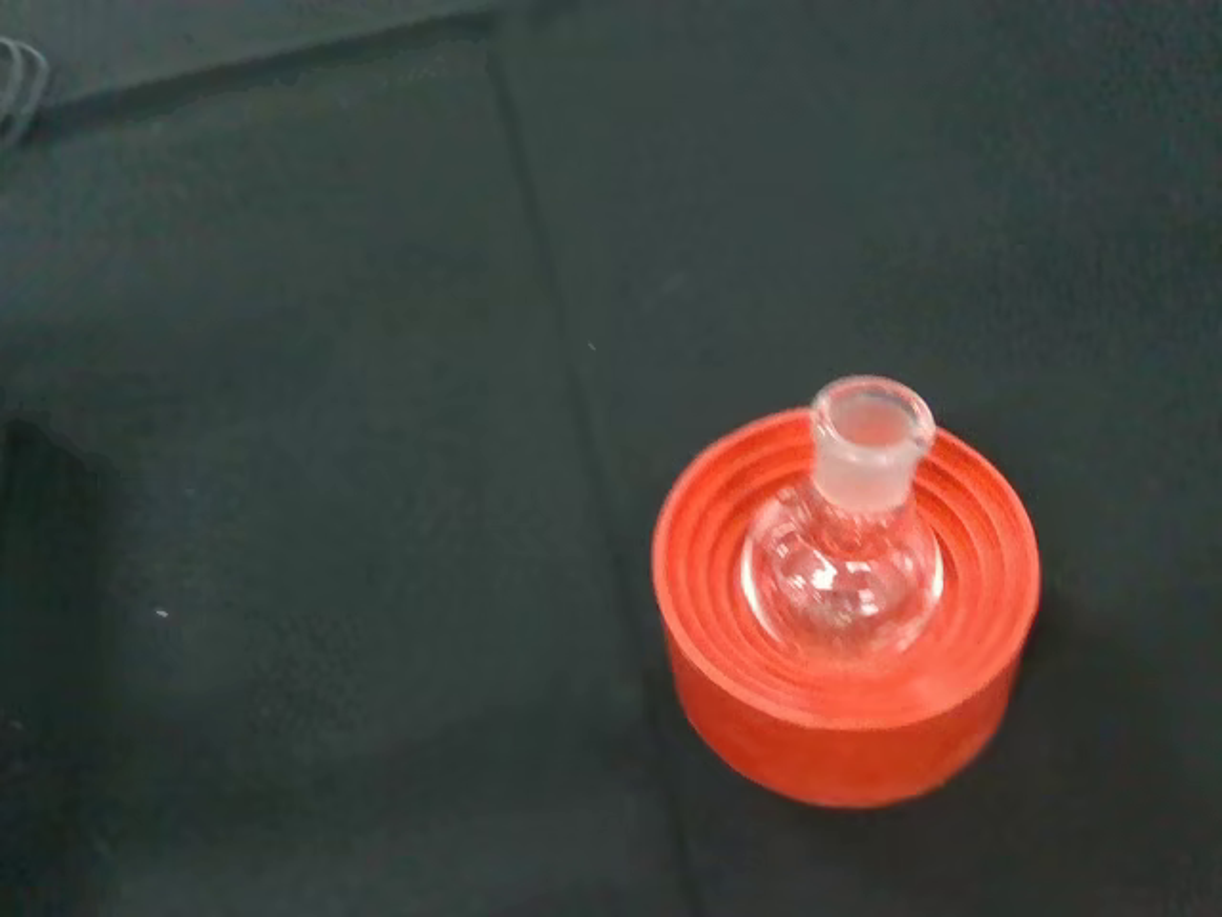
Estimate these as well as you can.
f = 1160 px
The true width of the bulb is 0.044 m.
The estimated depth of the bulb from the camera is 0.282 m.
